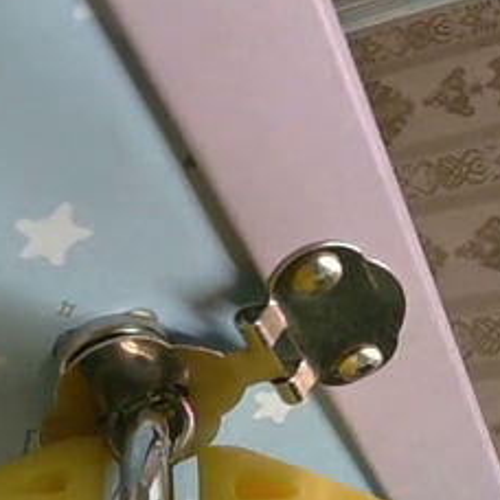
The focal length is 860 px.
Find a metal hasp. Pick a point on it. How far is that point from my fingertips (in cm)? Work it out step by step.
Where the fingertips would meet: at (153, 480), depth ≈ 9.4 cm
Metal hasp: at (332, 314), depth ≈ 8.6 cm
Forward = object depth − fingertip depth = 8.6 − 9.4 = -0.8 cm
Right of the fingertips ≈ 1.8 cm
Down from the fingertips ≈ -2.0 cm
Straight-line distance = √(forward² + right² + down²) = √((-0.8)² + 1.8² + (-2.0)²) = 2.8 cm
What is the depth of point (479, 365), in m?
0.66
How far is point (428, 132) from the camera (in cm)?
74.9
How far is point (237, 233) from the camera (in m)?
0.08
